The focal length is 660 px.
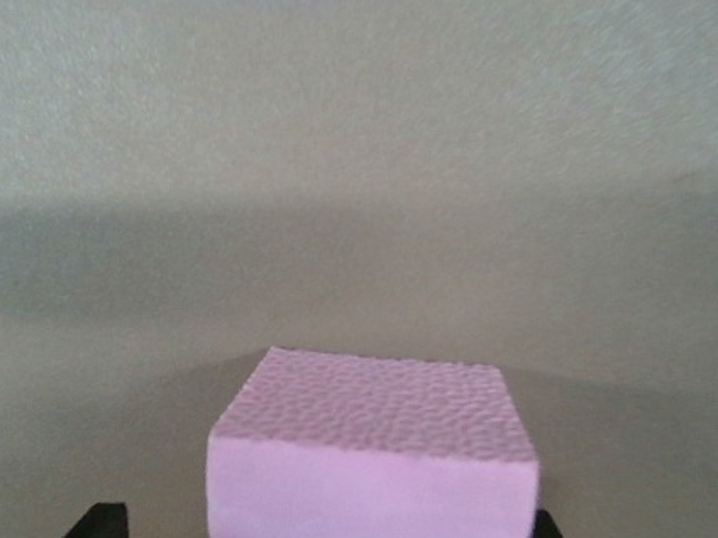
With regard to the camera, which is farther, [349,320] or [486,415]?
[349,320]

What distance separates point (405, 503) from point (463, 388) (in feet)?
0.127

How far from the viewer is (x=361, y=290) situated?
0.166m

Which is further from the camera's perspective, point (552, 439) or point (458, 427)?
point (552, 439)

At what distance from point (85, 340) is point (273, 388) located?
2.48 inches

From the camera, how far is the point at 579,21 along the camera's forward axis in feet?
0.496

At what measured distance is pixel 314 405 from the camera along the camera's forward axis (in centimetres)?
13.7

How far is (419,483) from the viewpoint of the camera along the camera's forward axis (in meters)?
0.119

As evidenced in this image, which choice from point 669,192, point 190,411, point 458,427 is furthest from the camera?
point 190,411

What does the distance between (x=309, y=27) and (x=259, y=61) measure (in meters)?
0.014

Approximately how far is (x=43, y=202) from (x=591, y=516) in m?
0.165

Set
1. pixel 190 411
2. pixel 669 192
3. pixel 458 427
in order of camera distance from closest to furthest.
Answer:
pixel 458 427 → pixel 669 192 → pixel 190 411

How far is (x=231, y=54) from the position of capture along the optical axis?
0.160 metres

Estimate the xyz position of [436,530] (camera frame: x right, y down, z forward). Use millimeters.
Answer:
(14, 49, 120)

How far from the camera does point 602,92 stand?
15.3 centimetres

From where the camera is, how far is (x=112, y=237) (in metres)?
0.170

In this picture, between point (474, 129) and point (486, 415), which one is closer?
point (486, 415)

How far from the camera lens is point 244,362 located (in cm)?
17.2

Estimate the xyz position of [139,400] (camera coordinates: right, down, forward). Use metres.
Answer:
(-0.059, 0.036, 0.176)

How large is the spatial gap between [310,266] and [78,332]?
0.066m

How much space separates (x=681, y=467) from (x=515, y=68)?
0.109m

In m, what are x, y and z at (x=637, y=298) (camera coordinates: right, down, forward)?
(0.068, 0.007, 0.160)

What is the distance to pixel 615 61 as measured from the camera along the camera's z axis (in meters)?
0.152
